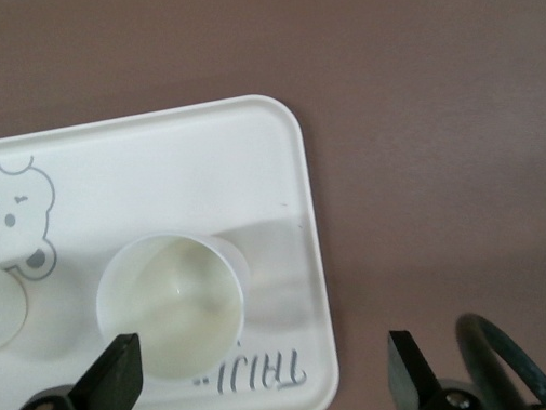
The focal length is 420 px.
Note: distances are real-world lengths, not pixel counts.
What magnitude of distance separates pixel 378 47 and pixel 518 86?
0.099 meters

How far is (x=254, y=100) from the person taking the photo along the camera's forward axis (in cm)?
28.3

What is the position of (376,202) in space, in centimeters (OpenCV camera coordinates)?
(7.2, -0.2, 28.7)

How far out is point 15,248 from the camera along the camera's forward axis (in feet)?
1.026

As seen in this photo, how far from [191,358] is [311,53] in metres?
0.211

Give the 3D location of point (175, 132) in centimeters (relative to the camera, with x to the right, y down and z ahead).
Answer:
(-6.9, -5.2, 29.8)

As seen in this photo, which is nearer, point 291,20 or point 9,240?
point 291,20

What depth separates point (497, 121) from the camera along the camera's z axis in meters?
0.277

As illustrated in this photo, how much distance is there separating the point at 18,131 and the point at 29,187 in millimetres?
44

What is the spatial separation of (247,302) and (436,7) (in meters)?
0.245

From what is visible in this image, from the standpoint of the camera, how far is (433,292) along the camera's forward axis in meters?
0.283

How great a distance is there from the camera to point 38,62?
0.312 m

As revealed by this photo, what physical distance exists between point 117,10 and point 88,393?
0.909 feet

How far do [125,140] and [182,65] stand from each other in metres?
0.067

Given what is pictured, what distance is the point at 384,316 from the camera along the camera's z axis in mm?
287

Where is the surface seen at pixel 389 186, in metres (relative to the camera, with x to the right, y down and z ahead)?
(0.081, -0.013, 0.286)

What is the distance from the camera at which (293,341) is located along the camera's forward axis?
0.953ft

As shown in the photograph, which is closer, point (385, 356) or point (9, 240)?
point (385, 356)

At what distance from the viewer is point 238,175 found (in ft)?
0.963

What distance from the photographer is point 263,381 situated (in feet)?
0.961
